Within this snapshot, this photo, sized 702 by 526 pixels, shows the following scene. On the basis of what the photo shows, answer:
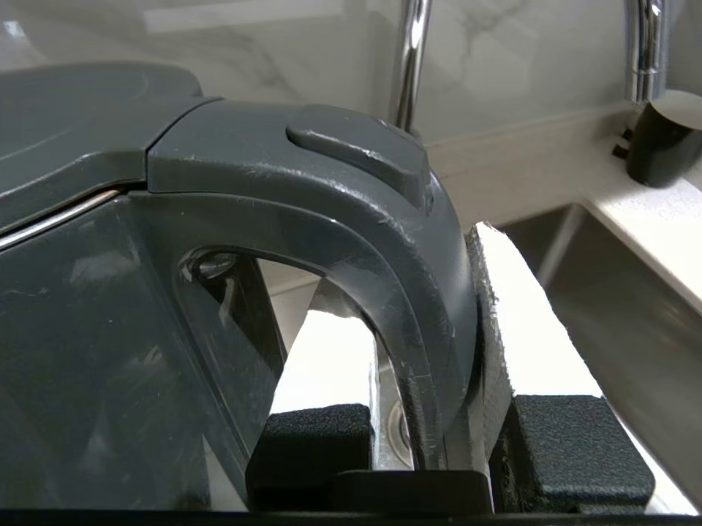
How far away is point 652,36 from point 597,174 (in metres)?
0.37

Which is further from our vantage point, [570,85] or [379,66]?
[570,85]

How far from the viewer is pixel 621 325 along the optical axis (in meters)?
0.54

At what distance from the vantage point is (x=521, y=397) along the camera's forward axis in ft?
0.23

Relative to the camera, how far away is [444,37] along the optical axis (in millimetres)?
458

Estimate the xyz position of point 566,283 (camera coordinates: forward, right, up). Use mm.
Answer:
(568, 265, -24)

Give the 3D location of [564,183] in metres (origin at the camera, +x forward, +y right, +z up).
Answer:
(0.584, 0.269, 0.101)

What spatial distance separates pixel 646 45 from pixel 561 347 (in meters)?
0.27

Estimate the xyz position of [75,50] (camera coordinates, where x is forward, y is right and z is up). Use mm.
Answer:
(350, -195, 151)

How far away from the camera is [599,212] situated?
555mm

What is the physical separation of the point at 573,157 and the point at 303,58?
1.279 feet

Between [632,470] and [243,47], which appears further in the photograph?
[243,47]

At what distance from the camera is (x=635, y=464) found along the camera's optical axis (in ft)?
0.20

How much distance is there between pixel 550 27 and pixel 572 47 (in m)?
0.05

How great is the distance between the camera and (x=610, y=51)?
565 millimetres

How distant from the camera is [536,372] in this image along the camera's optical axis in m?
0.07

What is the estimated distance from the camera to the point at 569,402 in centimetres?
6.9

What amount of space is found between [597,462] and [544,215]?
1.775 feet

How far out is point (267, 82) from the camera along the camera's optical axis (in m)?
0.42

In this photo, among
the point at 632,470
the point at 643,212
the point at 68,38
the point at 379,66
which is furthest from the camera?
the point at 643,212

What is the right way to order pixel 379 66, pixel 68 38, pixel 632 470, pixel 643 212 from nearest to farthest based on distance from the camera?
pixel 632 470
pixel 68 38
pixel 379 66
pixel 643 212

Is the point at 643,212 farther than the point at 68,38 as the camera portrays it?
Yes

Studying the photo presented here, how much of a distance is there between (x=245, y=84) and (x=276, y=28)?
53mm
